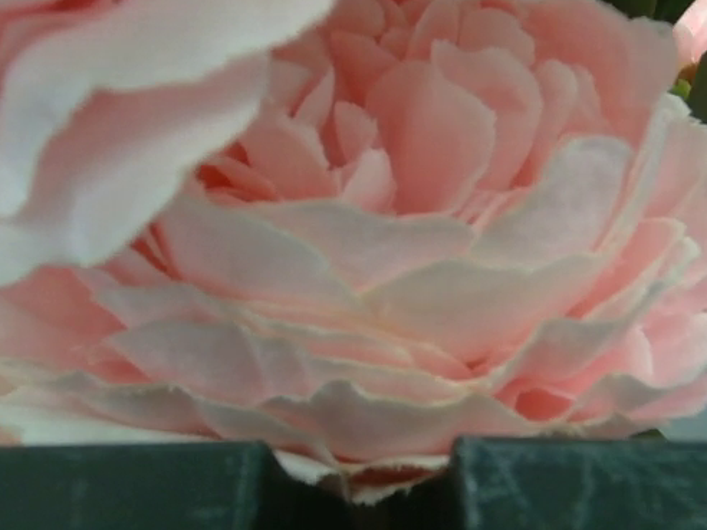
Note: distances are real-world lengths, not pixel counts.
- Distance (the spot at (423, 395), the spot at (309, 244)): 2.3 centimetres
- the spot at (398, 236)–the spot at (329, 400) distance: 2.2 centimetres
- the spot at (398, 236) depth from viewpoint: 7.6 centimetres
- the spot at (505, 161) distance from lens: 8.0 centimetres
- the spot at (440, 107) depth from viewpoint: 8.2 centimetres
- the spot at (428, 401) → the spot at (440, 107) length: 3.8 centimetres
